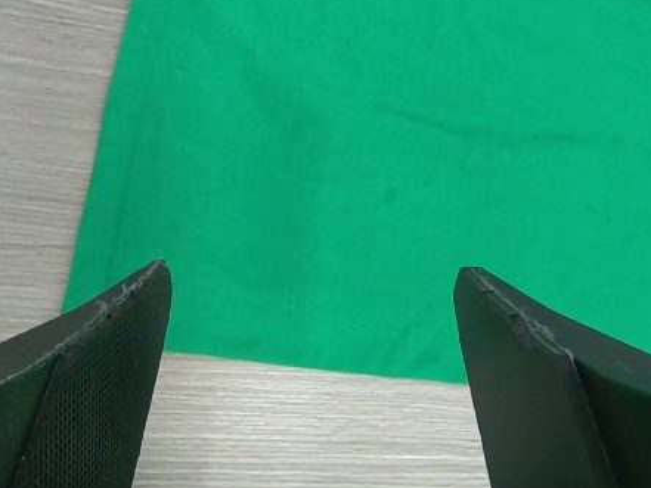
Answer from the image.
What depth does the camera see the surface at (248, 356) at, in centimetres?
33.3 centimetres
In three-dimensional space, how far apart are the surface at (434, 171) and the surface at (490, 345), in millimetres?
235 millimetres
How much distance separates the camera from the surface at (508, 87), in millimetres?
352 millimetres
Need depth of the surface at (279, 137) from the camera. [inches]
13.0 inches
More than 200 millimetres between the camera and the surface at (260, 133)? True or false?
true
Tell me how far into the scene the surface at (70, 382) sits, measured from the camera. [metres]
0.090 metres
